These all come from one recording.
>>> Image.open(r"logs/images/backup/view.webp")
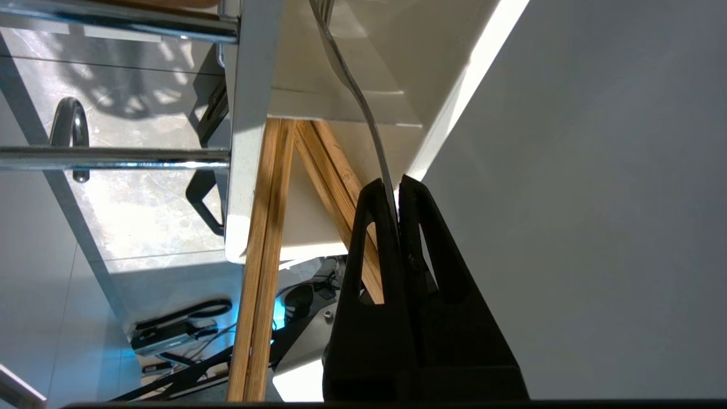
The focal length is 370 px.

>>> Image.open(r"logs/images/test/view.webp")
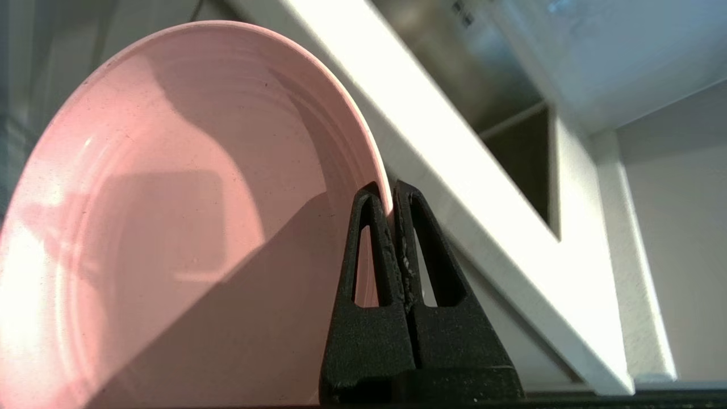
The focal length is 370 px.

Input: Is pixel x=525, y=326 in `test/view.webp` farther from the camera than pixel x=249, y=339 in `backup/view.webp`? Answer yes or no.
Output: yes
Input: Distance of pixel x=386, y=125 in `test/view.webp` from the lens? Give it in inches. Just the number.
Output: 12.6
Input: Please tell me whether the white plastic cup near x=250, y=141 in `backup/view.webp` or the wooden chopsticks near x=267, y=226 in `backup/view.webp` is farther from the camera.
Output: wooden chopsticks
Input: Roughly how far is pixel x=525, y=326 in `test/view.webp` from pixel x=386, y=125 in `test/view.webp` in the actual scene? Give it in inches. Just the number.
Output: 11.2
